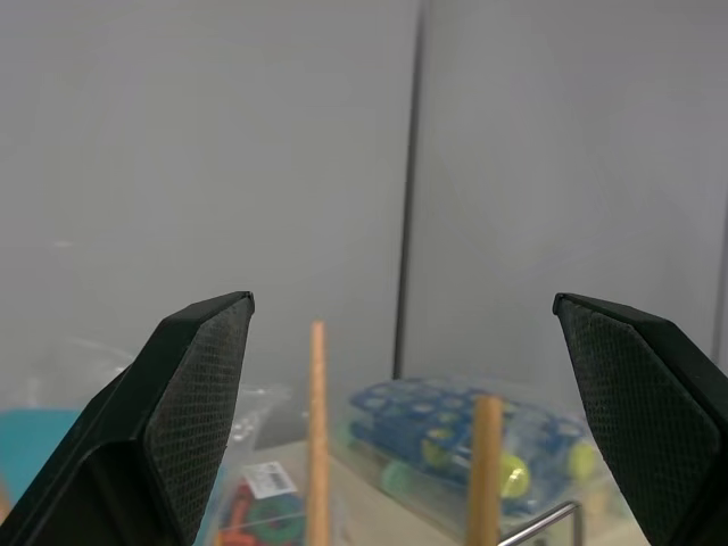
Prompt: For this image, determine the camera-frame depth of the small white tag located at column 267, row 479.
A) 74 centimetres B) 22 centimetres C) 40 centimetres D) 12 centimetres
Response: C) 40 centimetres

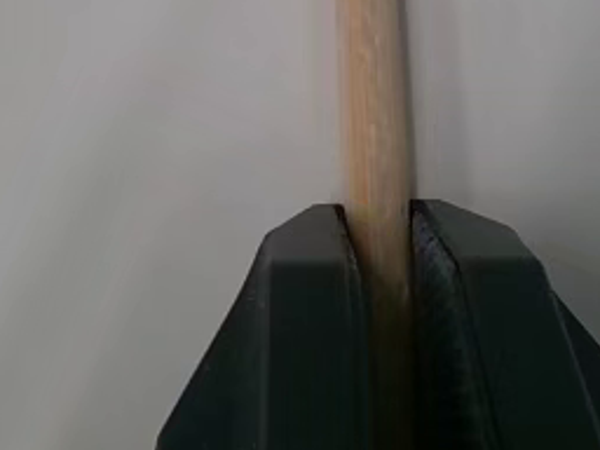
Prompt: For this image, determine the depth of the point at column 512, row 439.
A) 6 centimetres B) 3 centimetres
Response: A) 6 centimetres

